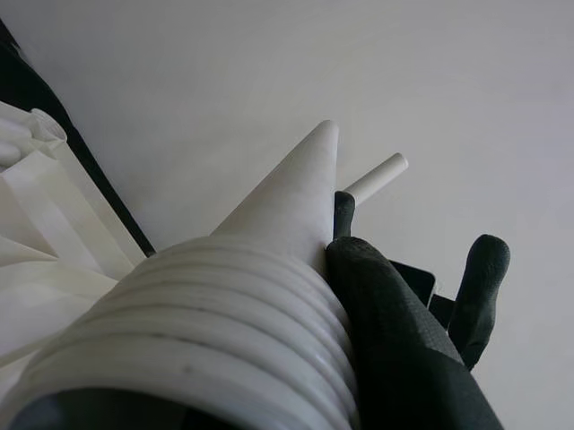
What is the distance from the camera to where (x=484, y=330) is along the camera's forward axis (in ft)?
0.590

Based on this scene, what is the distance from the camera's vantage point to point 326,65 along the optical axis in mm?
630

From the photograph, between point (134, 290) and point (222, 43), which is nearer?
point (134, 290)

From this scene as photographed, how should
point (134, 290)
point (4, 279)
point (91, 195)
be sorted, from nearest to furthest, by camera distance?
point (134, 290) → point (4, 279) → point (91, 195)

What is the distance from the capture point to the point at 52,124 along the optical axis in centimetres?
51.1

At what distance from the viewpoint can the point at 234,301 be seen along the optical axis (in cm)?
7.2

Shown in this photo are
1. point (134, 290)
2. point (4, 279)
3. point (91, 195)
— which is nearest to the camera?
point (134, 290)

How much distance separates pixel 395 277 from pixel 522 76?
2.291 feet

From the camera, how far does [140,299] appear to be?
0.071 meters

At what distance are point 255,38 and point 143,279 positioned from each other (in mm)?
636

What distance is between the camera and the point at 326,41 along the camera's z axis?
629 millimetres

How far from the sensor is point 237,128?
638 mm

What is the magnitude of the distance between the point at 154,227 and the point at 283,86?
329mm

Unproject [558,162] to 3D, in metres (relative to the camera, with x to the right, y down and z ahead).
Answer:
(0.458, -0.090, 0.634)

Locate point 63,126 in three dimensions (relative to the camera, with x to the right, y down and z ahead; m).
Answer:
(-0.381, -0.146, 0.605)

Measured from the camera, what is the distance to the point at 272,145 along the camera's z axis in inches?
25.20

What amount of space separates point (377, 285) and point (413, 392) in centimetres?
2.1

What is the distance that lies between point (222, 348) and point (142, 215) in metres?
0.620

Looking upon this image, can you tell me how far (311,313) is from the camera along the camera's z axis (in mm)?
78

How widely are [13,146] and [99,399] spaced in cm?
45.4

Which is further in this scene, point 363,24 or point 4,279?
point 363,24

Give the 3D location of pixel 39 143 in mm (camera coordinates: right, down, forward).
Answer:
(-311, -88, 448)

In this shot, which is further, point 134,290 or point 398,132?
point 398,132
